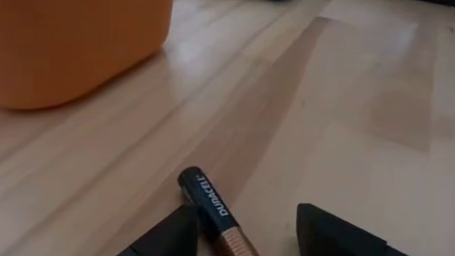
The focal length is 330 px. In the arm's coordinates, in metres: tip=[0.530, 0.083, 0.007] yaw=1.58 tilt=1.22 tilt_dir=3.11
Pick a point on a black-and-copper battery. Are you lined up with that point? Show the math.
Black-and-copper battery: pixel (220, 224)
Where the gripper would land if lowered straight down: (241, 224)
Gap right in the picture ~ -0.008 m
Gap up in the picture ~ -0.008 m
Picture right, in the arm's axes = (cos(yaw), sin(yaw)) = (cos(1.58), sin(1.58)) = (-0.009, 1.000)
Picture up, in the arm's axes = (-sin(yaw), cos(yaw)) = (-1.000, -0.009)
Move = gap right * picture right + gap up * picture up = -0.008 * (-0.009, 1.000) + (-0.008) * (-1.000, -0.009) = (0.008, -0.008) m
Goal = tip + move = (0.530, 0.083) + (0.008, -0.008) = (0.538, 0.075) m
Length of the move = sqrt(0.008**2 + (-0.008)**2) = 0.011 m
Lined up (within 0.02 m)? 0.011 < 0.02, so yes
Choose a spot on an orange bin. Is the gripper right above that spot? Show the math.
Orange bin: pixel (29, 30)
Where the gripper would land if lowered straight down: (241, 224)
Gap right in the picture ~ -0.082 m
Gap up in the picture ~ 0.053 m
Picture right, in the arm's axes = (cos(yaw), sin(yaw)) = (cos(1.58), sin(1.58)) = (-0.009, 1.000)
Picture up, in the arm's axes = (-sin(yaw), cos(yaw)) = (-1.000, -0.009)
Move = gap right * picture right + gap up * picture up = -0.082 * (-0.009, 1.000) + 0.053 * (-1.000, -0.009) = (-0.052, -0.082) m
Goal = tip + move = (0.530, 0.083) + (-0.052, -0.082) = (0.478, 0.001) m
Length of the move = sqrt((-0.052)**2 + (-0.082)**2) = 0.097 m
Lined up (within 0.02 m)? 0.097 >= 0.02, so no
